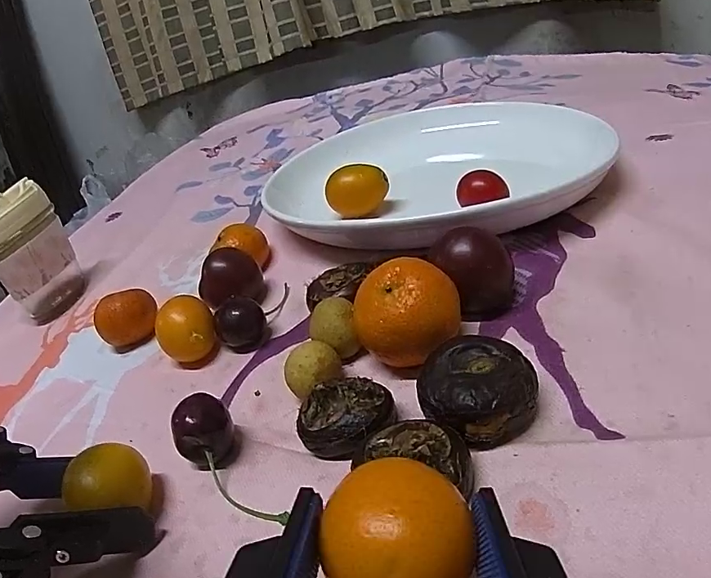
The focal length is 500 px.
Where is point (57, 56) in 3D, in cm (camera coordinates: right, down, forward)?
(-102.1, -84.0, 138.0)

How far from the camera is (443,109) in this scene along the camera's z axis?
449mm

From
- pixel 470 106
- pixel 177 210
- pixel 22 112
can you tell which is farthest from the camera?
pixel 22 112

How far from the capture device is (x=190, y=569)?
0.15m

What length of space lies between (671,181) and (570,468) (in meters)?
0.24

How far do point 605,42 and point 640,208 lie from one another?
3.247ft

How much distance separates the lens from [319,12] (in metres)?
1.04

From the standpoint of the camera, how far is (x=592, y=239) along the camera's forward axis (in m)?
0.25

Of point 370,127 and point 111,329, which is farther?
point 370,127

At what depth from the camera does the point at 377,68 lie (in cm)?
119.0

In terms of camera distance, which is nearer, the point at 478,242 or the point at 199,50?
the point at 478,242

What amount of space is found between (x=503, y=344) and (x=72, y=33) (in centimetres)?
176.1

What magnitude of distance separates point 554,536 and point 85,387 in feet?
0.91

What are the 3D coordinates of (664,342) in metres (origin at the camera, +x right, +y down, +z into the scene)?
(0.124, 0.018, 0.175)

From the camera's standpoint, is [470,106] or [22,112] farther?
[22,112]

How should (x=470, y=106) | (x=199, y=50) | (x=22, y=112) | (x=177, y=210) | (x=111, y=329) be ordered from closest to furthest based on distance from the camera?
(x=111, y=329) → (x=470, y=106) → (x=177, y=210) → (x=199, y=50) → (x=22, y=112)

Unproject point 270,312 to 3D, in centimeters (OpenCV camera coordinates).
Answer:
(-4.8, 1.3, 28.3)

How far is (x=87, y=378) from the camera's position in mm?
289

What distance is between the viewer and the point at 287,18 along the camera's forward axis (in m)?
1.00

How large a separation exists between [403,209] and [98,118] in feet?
5.13

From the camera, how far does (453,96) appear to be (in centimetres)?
58.6

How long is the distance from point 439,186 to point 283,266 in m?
0.12

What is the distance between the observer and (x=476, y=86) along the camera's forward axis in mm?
607
